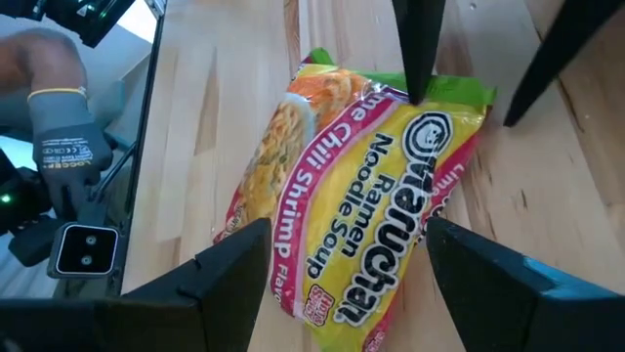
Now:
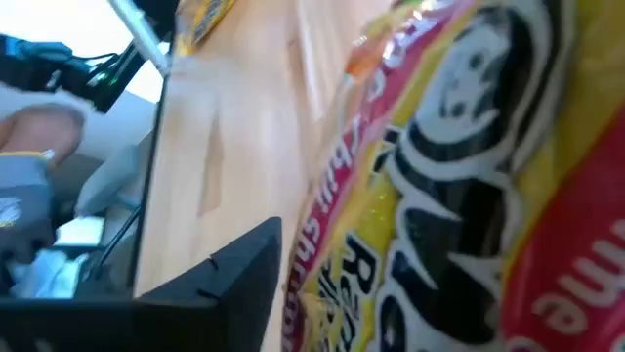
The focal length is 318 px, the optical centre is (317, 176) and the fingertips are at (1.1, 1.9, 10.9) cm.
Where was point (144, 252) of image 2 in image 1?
[142, 175]
